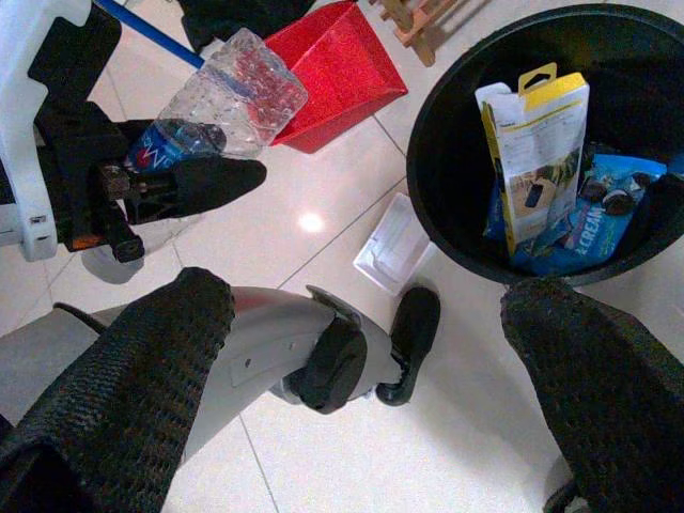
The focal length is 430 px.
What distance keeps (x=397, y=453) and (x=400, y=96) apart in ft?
1.899

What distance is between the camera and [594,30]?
0.378 m

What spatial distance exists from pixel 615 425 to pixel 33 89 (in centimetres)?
20.2

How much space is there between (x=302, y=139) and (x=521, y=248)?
0.439m

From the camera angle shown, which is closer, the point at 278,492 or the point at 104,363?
the point at 104,363

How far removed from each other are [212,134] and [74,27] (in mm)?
71

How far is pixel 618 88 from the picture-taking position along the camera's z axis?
430 mm

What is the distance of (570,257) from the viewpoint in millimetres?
503

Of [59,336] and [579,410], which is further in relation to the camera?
[59,336]

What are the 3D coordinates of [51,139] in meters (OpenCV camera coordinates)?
(-0.110, -0.043, 0.164)

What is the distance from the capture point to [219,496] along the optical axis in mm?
812

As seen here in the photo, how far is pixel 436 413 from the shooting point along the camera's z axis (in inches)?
25.20

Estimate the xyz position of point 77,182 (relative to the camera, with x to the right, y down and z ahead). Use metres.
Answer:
(-0.109, -0.029, 0.179)

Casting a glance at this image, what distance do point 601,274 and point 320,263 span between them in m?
0.495

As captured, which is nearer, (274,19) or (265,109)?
(265,109)

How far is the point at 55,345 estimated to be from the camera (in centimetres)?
18.8

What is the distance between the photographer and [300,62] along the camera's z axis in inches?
34.05

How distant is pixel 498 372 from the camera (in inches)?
23.84

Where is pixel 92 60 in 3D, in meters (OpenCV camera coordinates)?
(-0.104, -0.081, 0.181)

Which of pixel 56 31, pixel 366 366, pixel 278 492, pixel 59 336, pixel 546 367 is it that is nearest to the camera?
pixel 546 367

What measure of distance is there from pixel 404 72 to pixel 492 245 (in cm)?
36.1

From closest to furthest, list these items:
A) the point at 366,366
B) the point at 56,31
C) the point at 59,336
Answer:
the point at 56,31
the point at 59,336
the point at 366,366

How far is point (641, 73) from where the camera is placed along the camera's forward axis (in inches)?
15.54
